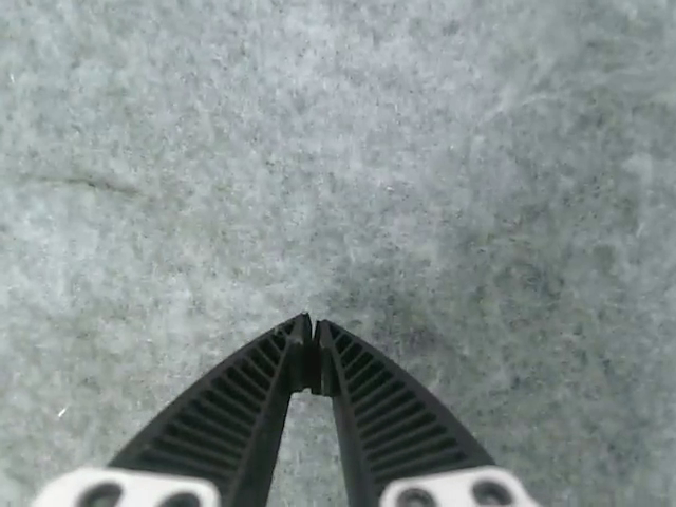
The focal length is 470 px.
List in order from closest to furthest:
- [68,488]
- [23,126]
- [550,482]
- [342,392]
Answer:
[68,488] → [342,392] → [550,482] → [23,126]

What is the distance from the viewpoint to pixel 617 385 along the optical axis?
0.130 m

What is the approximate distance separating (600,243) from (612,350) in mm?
29

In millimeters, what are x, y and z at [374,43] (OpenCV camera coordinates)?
(8, -64, 145)

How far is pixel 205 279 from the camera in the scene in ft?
0.463

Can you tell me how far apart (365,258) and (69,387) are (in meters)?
0.095

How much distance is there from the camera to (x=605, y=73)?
0.138m

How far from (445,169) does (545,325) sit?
0.052 meters

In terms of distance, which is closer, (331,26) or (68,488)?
(68,488)

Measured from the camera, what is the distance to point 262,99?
14.6 centimetres

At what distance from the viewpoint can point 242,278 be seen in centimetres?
14.0

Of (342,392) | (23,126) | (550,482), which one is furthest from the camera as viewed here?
(23,126)

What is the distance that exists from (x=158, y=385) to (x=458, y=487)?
0.098 meters

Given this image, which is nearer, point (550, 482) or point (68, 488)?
point (68, 488)

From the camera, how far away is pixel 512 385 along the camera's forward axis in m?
0.132

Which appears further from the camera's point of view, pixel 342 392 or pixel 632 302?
pixel 632 302

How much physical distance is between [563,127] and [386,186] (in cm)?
5.3

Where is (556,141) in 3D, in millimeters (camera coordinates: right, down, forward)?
(60, -33, 137)

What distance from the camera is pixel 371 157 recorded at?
14.2cm

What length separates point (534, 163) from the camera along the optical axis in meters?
0.137

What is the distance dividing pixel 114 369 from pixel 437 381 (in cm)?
9.4

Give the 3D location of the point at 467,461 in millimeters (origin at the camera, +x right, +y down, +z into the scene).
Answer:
(20, 35, 82)

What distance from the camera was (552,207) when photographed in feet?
0.444
